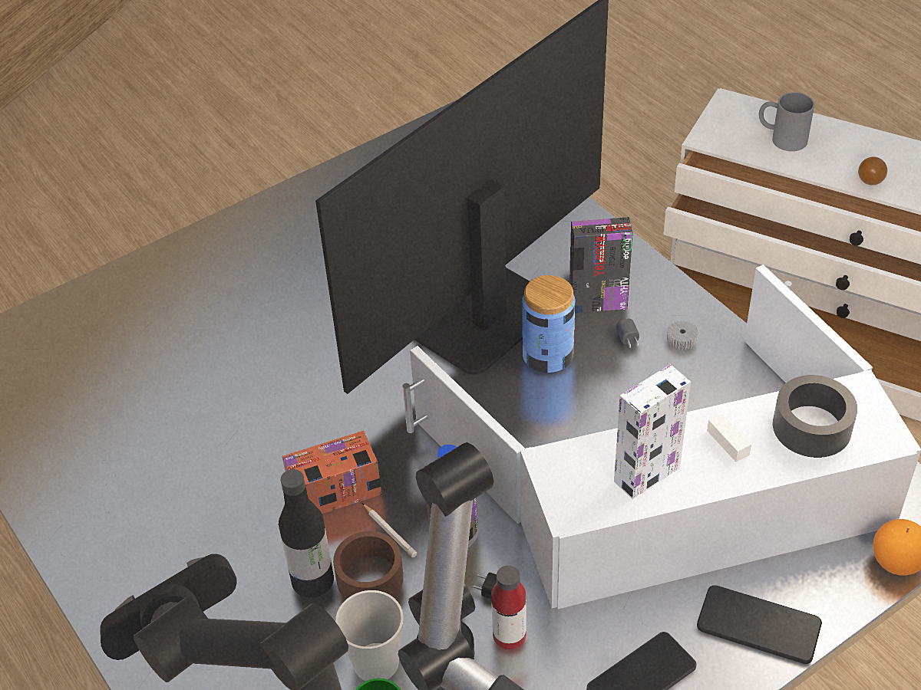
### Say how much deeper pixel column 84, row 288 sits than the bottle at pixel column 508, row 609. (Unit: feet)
Approx. 1.9 ft

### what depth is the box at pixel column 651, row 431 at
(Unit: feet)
Approx. 5.7 ft

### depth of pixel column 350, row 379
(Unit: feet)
Approx. 6.8 ft

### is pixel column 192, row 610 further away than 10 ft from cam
No

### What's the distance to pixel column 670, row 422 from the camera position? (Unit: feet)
Approx. 5.8 ft

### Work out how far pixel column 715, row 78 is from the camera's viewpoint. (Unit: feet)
Approx. 12.4 ft

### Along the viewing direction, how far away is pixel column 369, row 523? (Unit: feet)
Approx. 6.6 ft

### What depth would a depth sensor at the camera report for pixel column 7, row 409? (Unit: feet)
Approx. 7.2 ft

